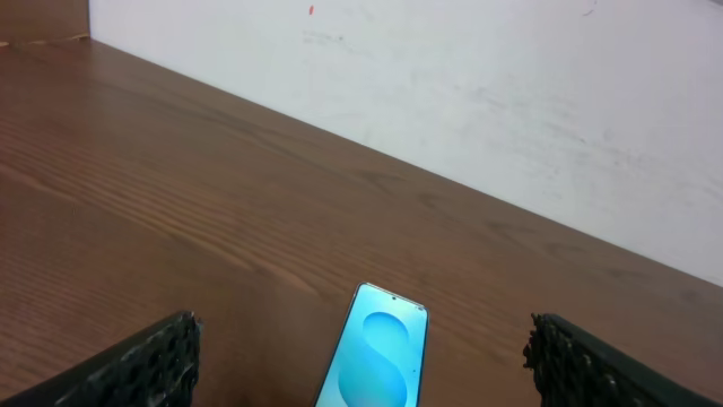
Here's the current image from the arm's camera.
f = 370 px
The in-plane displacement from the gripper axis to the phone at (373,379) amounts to 0.3 in right and 6.2 in down.
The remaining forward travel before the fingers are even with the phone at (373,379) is 4.3 in.
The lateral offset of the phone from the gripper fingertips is 0.3 in right.
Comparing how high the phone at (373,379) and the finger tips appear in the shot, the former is lower.
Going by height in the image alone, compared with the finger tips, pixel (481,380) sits lower.
